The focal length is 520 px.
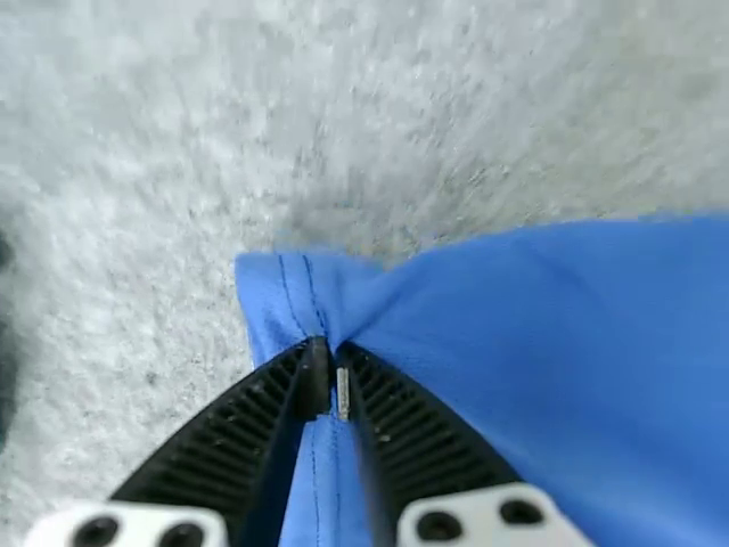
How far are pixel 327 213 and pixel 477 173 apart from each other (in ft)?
0.154

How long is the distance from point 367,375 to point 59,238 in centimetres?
10.6

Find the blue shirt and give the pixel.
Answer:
(547, 343)

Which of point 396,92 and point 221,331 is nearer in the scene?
point 396,92

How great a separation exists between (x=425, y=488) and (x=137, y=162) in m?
0.121

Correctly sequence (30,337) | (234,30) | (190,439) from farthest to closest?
(30,337) → (234,30) → (190,439)

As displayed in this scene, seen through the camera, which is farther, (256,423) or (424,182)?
(424,182)

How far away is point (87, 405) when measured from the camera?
174mm

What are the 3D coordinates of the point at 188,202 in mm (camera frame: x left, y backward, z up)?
(49, -156, 20)

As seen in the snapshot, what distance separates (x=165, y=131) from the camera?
0.489 ft

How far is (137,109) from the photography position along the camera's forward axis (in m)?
0.147

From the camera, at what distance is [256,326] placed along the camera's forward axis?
146 mm

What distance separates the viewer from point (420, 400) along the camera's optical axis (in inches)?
4.09

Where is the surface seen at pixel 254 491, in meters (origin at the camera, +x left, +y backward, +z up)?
(0.015, -0.080, -0.034)

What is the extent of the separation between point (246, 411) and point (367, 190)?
0.261 ft

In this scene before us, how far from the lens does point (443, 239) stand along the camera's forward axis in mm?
162

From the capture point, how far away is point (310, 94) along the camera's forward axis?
14.8cm

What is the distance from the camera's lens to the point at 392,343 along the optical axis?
5.74 inches
